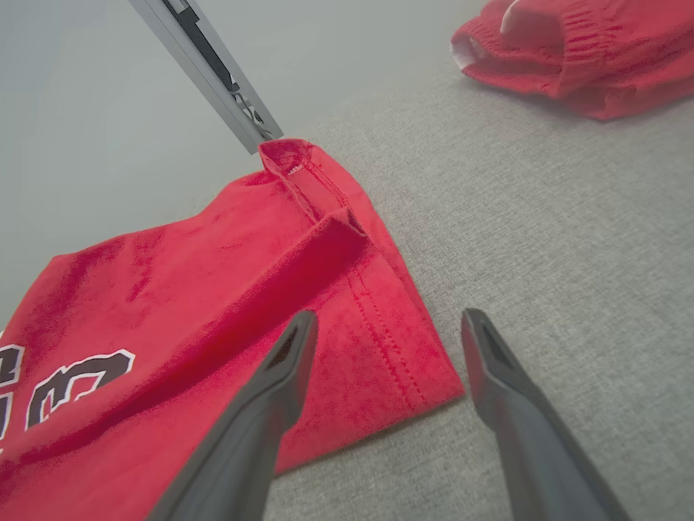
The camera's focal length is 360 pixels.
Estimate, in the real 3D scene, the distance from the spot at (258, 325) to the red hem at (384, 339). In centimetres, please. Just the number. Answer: 5.9
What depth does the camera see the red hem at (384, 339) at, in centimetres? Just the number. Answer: 11.5
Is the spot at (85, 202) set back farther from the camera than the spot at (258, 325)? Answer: yes
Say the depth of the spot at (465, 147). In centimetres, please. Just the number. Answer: 18.8
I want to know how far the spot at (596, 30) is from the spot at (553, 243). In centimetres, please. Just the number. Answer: 9.1
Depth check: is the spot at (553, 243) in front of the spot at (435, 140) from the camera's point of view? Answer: yes
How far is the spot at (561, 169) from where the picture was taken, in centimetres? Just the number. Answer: 14.9
